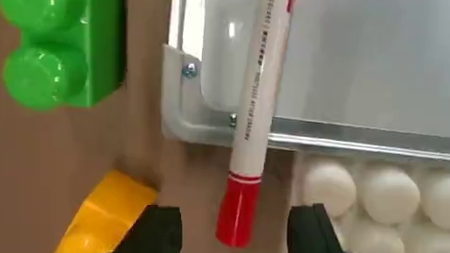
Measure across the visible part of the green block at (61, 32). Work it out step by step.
Physical span ≈ 4.8 cm
Edges: (21, 33), (123, 31)
Span in the image = √((123 - 21)² + (33 - 31)²) = 102 px
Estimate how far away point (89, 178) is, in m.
0.217
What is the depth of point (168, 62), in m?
0.163
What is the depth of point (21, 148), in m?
0.212
